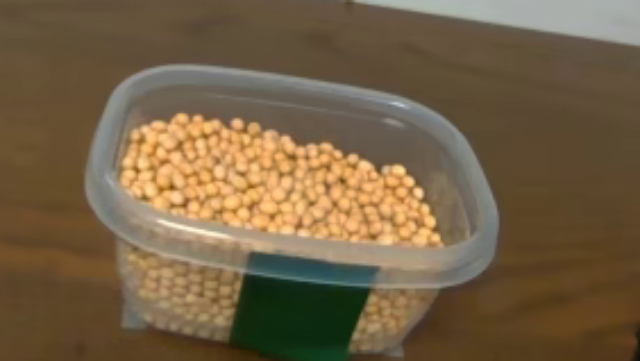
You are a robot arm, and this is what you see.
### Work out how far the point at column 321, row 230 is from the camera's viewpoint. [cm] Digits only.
29

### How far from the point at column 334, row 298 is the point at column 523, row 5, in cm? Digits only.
43

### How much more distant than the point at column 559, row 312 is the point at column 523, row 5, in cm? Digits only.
26

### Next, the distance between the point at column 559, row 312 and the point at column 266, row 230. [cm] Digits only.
17

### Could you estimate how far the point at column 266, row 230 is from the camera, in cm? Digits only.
26

